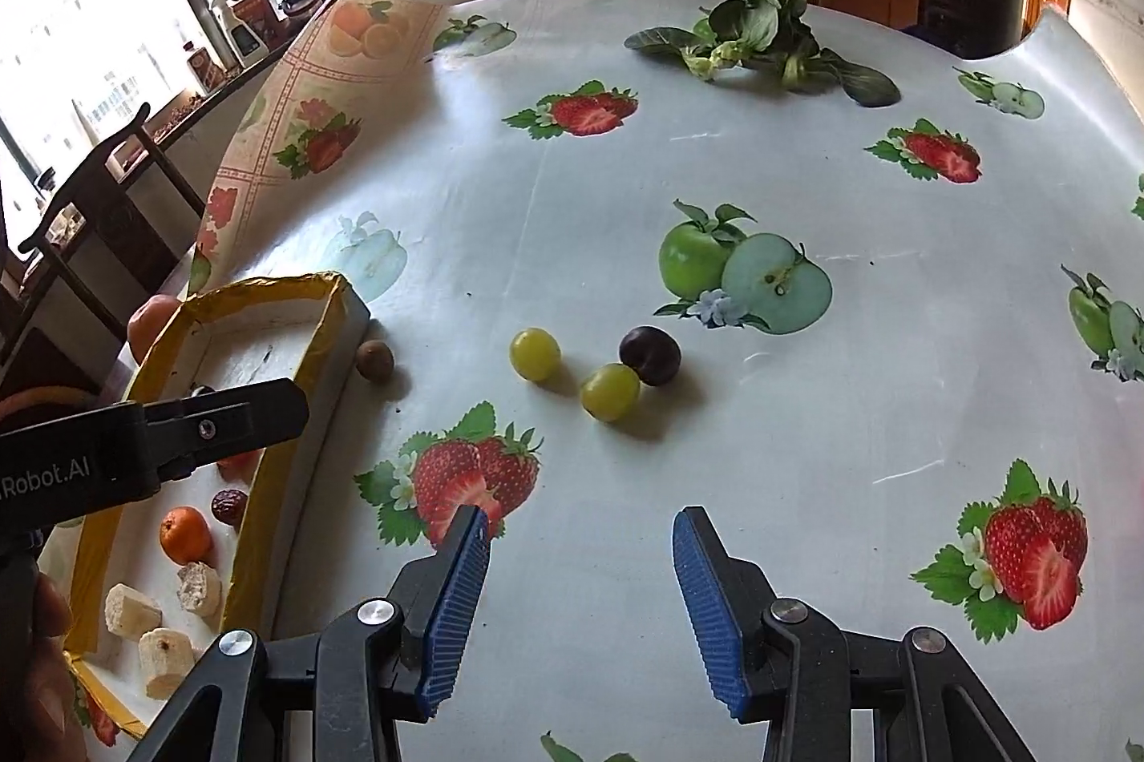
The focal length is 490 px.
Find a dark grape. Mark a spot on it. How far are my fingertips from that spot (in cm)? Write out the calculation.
Where the fingertips would meet: at (582, 525), depth ≈ 12.9 cm
Dark grape: at (648, 354), depth ≈ 20.9 cm
Ahead = object depth - fingertip depth = 20.9 - 12.9 = 8.0 cm
Right of the fingertips ≈ 2.9 cm
Down from the fingertips ≈ -5.1 cm
Straight-line distance = √(ahead² + right² + down²) = √(8.0² + 2.9² + (-5.1)²) = 9.9 cm
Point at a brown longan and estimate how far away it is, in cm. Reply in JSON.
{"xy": [375, 360], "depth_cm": 24.6}
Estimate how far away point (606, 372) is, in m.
0.21
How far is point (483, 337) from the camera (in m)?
0.26
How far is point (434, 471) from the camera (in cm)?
22.2
